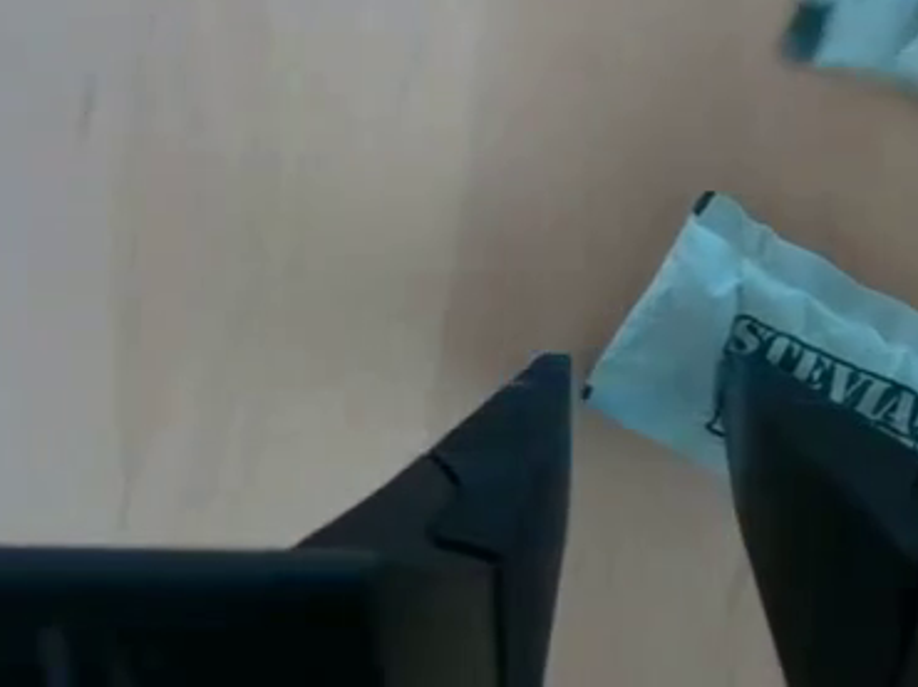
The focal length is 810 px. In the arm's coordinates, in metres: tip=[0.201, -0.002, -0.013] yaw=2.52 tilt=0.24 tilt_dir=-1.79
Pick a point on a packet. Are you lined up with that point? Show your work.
Packet: pixel (745, 298)
Where the gripper would land: (624, 388)
Gap right in the picture ~ 0.015 m
Gap up in the picture ~ 0.014 m
Picture right, in the arm's axes = (cos(yaw), sin(yaw)) = (cos(2.52), sin(2.52)) = (-0.813, 0.582)
Picture up, in the arm's axes = (-sin(yaw), cos(yaw)) = (-0.582, -0.813)
Move = gap right * picture right + gap up * picture up = 0.015 * (-0.813, 0.582) + 0.014 * (-0.582, -0.813) = (-0.020, -0.003) m
Target = tip + move = (0.201, -0.002) + (-0.020, -0.003) = (0.181, -0.005) m
Distance to move = sqrt((-0.020)**2 + (-0.003)**2) = 0.02022 m
Lined up (within 0.02 m)? 0.02022 >= 0.02, so no
